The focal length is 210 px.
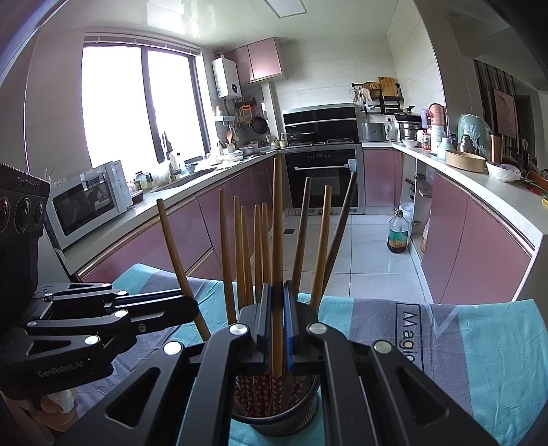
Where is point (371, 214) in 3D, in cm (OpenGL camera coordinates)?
(106.8, 25.2, -218.0)

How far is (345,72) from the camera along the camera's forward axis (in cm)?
191.1

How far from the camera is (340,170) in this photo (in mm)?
2059

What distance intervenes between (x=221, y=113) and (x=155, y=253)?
1.894 metres

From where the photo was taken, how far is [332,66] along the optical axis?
1912 millimetres

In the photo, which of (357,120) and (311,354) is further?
(357,120)

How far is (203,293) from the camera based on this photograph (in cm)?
35.3

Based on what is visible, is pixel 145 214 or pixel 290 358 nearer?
pixel 290 358

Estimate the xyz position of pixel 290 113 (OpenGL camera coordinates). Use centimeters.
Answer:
(17.9, 156.0, -231.3)

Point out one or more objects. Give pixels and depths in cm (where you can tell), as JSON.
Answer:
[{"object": "microwave", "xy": [89, 202]}, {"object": "teal-and-grey tablecloth", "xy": [480, 343]}, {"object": "black mesh holder", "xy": [274, 420]}, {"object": "built-in oven", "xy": [322, 178], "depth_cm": 217.0}]

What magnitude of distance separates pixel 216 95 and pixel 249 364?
260.8 cm

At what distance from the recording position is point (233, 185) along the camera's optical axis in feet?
4.614

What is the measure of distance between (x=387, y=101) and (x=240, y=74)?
6.086 ft

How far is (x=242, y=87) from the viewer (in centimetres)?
220.6

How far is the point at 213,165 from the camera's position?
5.708 ft

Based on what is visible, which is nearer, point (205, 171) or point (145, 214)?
point (145, 214)

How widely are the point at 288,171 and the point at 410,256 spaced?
1.526 m

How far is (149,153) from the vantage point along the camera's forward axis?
4.649ft
